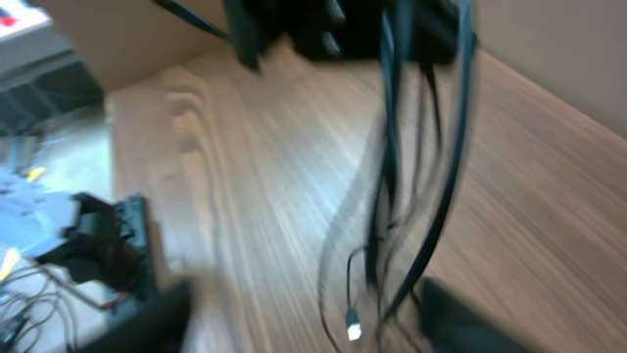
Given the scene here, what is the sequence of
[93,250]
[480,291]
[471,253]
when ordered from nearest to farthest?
[93,250] < [480,291] < [471,253]

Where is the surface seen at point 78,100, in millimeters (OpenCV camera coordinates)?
(-1566, -507, 2129)

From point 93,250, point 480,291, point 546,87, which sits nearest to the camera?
point 93,250

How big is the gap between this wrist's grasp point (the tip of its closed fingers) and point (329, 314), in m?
0.345

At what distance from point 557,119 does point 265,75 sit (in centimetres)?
57.1

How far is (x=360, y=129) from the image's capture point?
1.921 feet

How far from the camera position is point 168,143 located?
2.138 ft

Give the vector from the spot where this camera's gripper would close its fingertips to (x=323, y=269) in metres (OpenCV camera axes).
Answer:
(0.019, 0.096, 0.349)

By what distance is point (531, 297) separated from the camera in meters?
0.380

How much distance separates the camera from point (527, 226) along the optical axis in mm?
431

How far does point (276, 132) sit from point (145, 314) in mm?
561

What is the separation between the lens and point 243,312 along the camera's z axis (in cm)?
42.8

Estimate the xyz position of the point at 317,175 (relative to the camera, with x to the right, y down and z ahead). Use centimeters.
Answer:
(1.3, -0.1, 54.0)

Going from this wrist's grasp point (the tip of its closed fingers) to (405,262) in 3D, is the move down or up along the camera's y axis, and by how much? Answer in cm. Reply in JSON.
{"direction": "down", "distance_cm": 8.3}

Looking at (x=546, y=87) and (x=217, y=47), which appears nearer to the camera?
(x=546, y=87)

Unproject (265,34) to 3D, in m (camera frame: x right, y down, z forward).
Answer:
(-0.024, -0.077, 0.174)

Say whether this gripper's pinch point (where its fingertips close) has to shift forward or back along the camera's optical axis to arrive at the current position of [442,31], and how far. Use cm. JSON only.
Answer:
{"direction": "forward", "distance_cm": 5.8}

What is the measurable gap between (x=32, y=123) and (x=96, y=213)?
7.785 ft

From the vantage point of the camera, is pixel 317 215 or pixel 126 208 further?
pixel 126 208

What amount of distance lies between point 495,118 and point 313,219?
362mm

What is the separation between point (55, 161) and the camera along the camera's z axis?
1899mm

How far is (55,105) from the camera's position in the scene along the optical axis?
6.842ft

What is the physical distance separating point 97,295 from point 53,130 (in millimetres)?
2234

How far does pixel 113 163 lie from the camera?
645 mm

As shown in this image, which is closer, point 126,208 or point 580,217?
point 580,217

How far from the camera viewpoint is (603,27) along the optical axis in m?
0.458

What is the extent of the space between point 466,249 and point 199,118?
563mm
